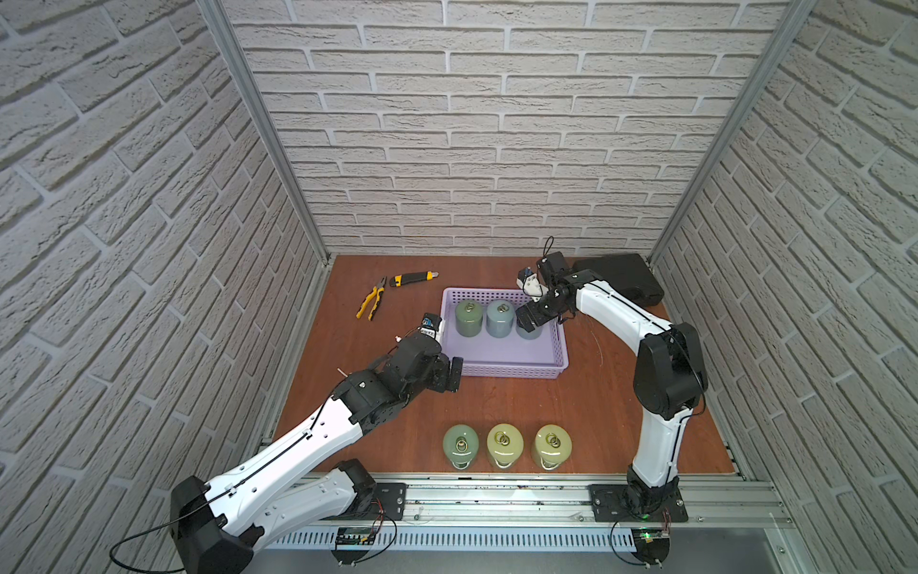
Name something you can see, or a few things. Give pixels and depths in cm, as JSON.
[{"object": "yellow black utility knife", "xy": [396, 281], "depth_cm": 113.9}, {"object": "yellow black pliers", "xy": [376, 295], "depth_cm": 109.9}]
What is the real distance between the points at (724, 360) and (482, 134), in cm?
88.5
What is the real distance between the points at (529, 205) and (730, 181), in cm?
53.5
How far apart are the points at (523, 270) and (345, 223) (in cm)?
64.4
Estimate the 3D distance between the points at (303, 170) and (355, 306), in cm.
42.7
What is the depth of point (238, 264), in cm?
81.0
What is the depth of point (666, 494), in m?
0.658
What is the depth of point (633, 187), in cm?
105.7
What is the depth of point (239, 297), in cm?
81.6
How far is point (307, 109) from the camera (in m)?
0.878
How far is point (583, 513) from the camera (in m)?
0.745
